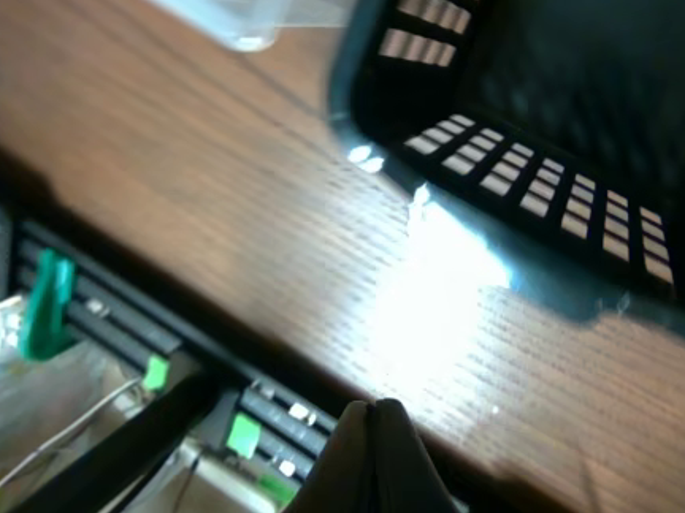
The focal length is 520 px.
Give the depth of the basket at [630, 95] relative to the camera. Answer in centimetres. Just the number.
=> 18.2
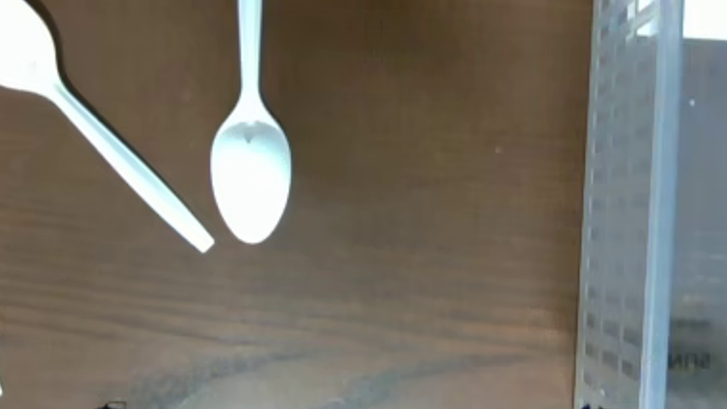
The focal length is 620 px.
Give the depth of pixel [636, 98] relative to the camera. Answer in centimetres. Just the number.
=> 26.1
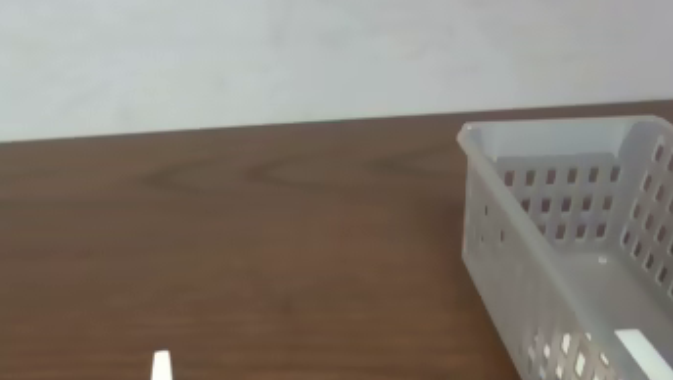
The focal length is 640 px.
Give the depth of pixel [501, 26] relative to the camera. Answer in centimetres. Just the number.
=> 60.6
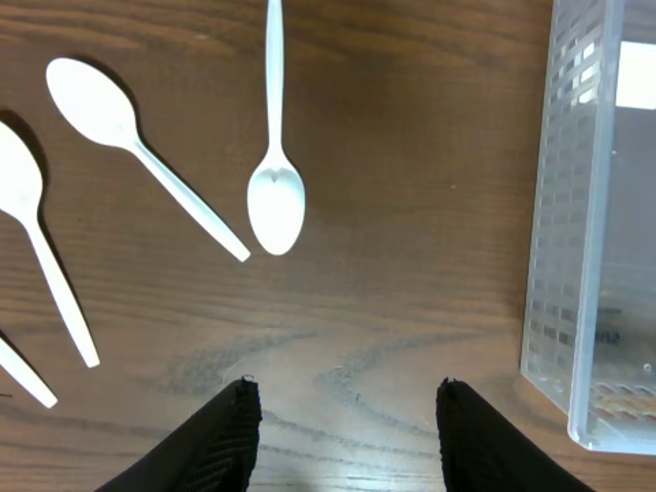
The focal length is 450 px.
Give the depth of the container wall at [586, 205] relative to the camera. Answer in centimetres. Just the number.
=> 22.3
